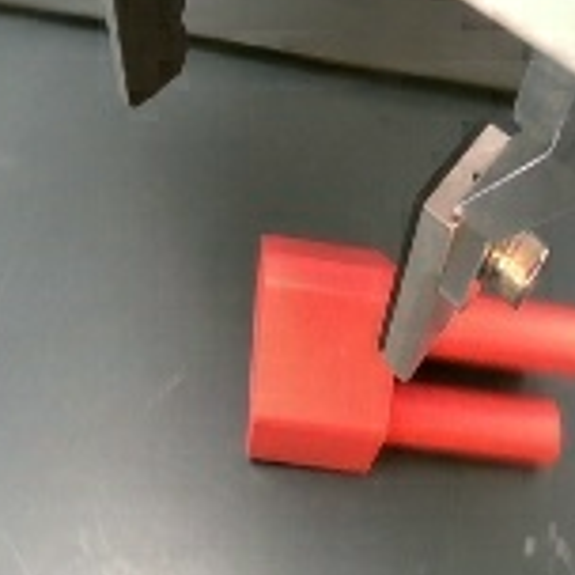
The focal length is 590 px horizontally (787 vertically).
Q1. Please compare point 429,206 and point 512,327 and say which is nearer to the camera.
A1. point 429,206

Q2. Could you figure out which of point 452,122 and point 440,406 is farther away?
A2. point 452,122

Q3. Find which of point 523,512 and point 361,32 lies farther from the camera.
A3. point 361,32

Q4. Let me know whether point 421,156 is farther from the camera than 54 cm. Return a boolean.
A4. false

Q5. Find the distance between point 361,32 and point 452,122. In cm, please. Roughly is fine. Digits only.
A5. 5

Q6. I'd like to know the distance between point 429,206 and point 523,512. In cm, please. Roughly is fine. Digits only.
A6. 12

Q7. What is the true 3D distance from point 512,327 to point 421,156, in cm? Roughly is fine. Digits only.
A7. 10

